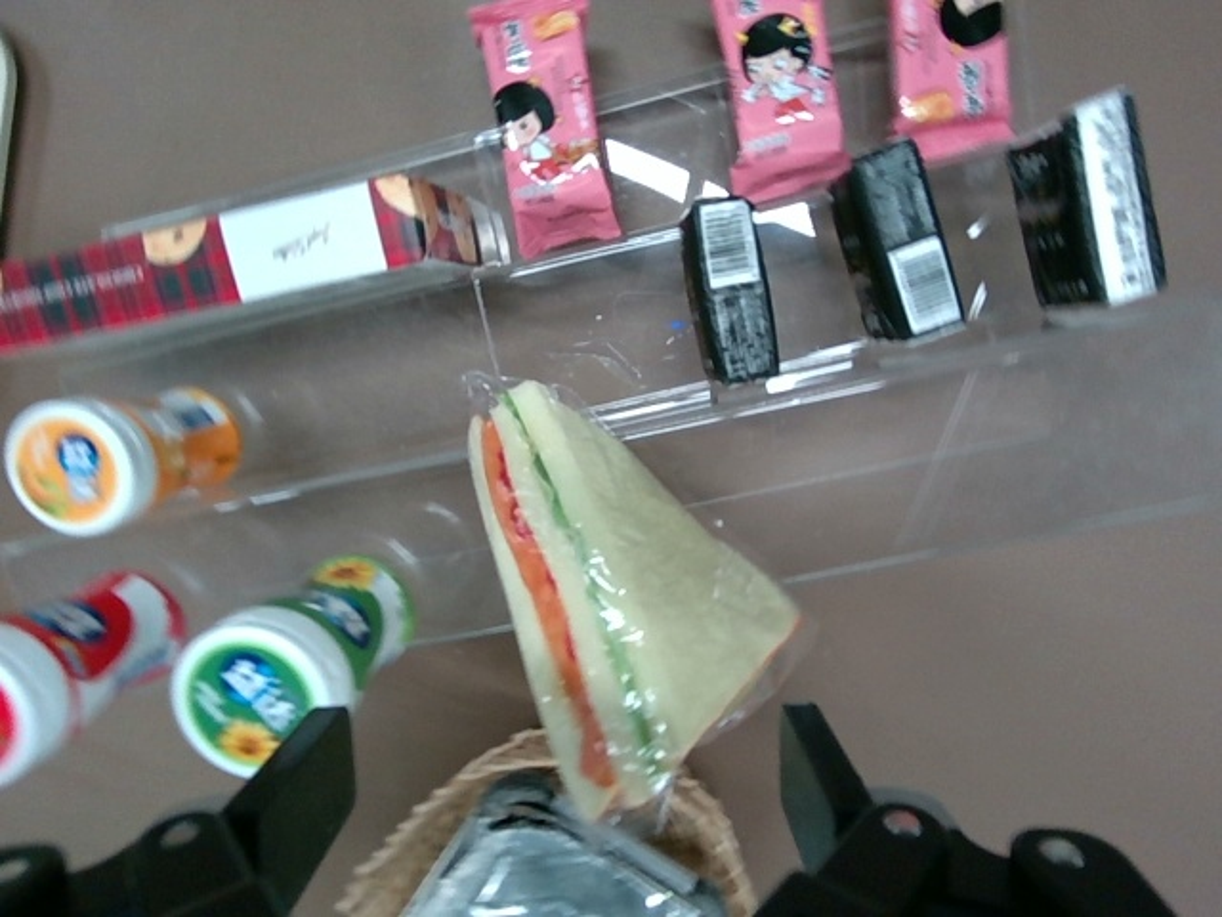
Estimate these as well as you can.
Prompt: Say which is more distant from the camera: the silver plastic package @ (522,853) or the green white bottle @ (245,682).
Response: silver plastic package

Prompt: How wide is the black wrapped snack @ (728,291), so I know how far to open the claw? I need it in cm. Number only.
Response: 3.3

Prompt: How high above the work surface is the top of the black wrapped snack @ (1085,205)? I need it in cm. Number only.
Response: 14.5

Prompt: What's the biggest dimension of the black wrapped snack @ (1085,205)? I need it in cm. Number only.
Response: 7.2

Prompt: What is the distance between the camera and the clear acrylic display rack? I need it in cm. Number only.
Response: 42.4

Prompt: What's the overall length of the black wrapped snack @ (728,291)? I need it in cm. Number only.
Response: 7.1

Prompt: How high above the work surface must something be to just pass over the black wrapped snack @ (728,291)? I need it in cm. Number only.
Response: 14.4

